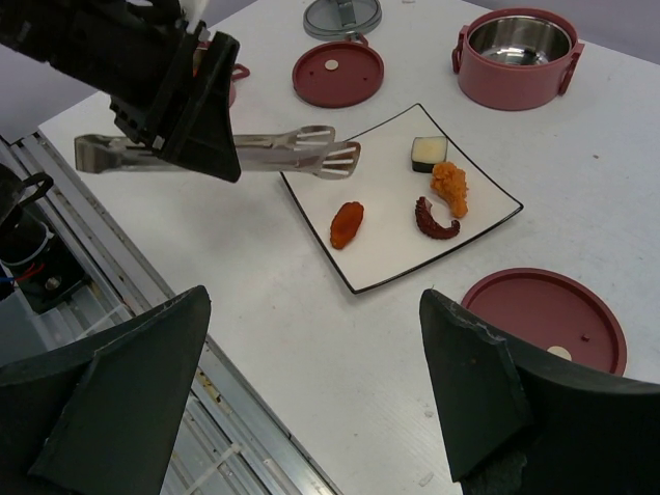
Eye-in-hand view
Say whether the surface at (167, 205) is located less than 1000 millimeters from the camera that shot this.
yes
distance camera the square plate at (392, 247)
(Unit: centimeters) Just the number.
45.3
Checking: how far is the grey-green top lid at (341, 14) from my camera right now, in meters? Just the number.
0.711
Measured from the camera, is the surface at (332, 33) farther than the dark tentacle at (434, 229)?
yes
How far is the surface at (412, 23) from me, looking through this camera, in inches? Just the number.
28.1
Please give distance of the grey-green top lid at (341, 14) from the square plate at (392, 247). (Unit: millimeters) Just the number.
486
